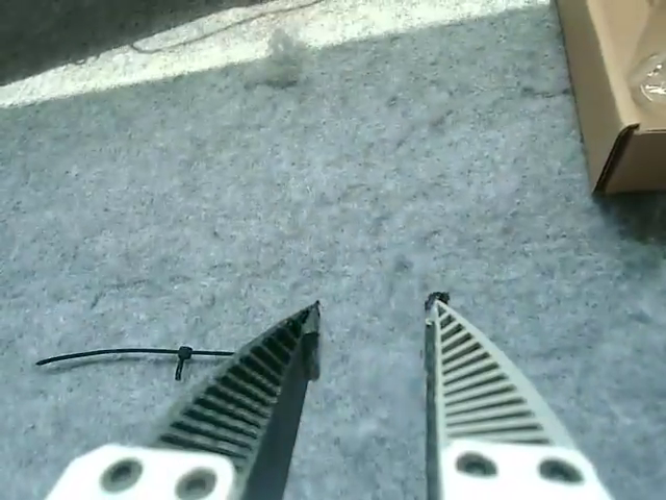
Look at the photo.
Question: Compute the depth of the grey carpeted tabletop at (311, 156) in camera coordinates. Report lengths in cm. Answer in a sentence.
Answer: In this image, the depth of the grey carpeted tabletop at (311, 156) is roughly 23.6 cm.

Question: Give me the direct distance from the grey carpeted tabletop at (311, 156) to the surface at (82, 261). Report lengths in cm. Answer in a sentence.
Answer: Taking depth into account, the grey carpeted tabletop at (311, 156) and the surface at (82, 261) are 13.0 cm apart.

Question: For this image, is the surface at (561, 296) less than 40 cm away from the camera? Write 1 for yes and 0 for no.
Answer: 1

